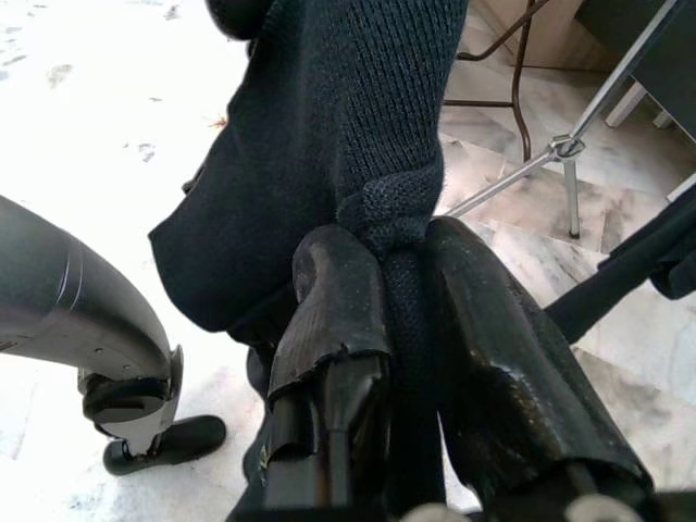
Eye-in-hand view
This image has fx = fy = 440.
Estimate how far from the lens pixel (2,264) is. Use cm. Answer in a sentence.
The range from the camera to pixel (2,264) is 24.6 cm.
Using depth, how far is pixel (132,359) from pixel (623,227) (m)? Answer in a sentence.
Between pixel (132,359) and pixel (623,227), the distance is 1.308 m.
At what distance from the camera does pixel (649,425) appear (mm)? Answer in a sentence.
In camera coordinates, pixel (649,425) has a depth of 918 mm.
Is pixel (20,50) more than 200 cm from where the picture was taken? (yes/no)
no
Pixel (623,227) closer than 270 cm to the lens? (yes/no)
yes
